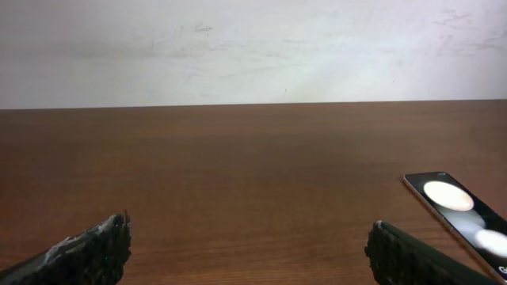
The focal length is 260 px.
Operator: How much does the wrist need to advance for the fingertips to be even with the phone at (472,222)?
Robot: 0.163 m.
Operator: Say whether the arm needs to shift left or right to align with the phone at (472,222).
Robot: Right.
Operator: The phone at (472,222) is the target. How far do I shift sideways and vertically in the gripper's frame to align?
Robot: Right 0.263 m, down 0.148 m.
